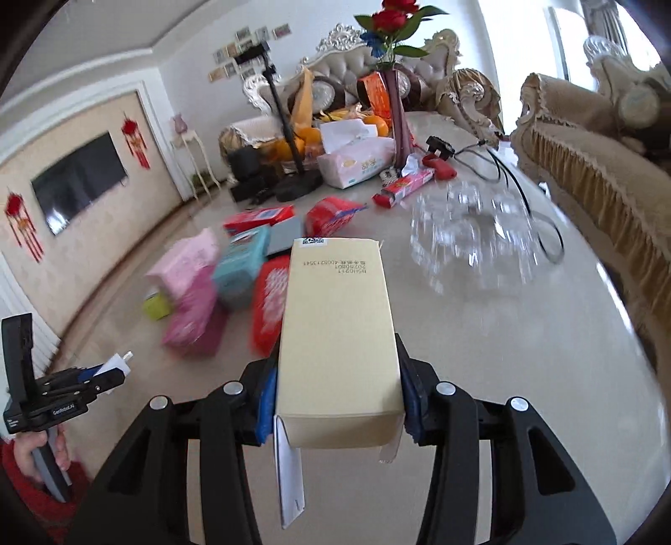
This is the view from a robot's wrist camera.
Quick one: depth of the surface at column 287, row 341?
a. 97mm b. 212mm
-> a
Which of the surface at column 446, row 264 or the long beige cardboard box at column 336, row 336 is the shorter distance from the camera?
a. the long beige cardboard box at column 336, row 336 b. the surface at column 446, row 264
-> a
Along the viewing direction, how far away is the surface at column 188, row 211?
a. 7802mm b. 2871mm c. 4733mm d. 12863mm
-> b
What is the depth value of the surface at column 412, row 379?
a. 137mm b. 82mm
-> b
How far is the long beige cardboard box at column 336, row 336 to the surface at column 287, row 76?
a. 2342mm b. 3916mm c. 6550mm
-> a
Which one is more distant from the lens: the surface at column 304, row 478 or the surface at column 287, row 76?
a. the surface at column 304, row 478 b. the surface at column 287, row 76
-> b
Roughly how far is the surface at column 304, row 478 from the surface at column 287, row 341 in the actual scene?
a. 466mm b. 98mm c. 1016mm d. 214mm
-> b
